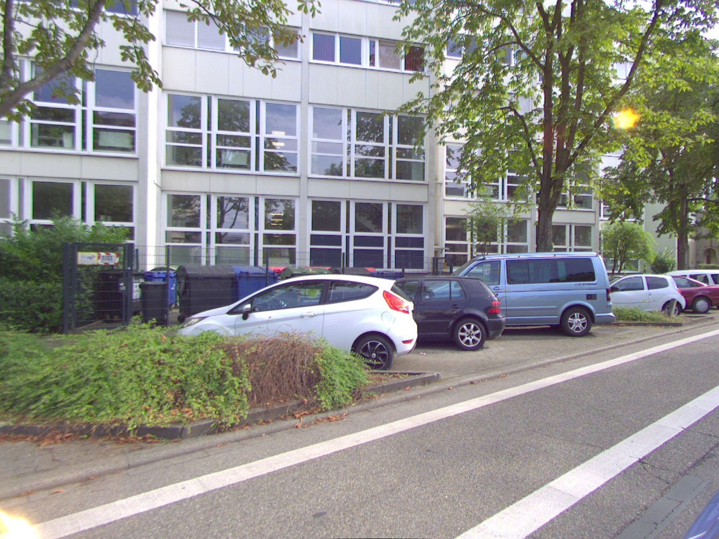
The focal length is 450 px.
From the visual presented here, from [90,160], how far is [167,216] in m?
3.25

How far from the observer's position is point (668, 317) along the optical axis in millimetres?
12255

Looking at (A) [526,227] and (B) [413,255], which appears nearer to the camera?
(B) [413,255]

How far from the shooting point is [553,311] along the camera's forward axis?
1036 centimetres

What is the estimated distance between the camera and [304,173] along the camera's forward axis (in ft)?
59.4

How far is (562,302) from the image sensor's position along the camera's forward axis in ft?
33.9

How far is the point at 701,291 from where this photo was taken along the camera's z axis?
16.1 metres

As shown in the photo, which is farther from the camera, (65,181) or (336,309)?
(65,181)

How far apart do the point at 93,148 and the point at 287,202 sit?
24.5ft

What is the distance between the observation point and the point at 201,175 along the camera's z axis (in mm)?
17373

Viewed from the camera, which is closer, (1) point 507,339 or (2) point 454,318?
(2) point 454,318

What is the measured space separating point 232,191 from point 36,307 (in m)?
9.24

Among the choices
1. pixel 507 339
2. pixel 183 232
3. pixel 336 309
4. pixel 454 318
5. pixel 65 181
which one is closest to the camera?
pixel 336 309

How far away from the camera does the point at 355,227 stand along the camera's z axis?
18630 millimetres

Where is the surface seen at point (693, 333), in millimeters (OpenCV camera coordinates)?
(8141, 1501, 10524)

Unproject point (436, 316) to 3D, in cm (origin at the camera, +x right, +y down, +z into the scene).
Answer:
(151, 88, 865)

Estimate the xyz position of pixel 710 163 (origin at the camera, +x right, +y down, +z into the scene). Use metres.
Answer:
(17.68, -5.15, 21.65)

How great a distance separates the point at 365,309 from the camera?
6.64 m

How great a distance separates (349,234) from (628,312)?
10.4 m

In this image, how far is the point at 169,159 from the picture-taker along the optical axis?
18587 millimetres

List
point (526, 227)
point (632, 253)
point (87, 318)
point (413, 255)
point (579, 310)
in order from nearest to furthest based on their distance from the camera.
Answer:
1. point (579, 310)
2. point (87, 318)
3. point (413, 255)
4. point (526, 227)
5. point (632, 253)

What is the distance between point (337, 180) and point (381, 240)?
3.05 meters

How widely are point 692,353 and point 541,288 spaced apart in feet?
10.6
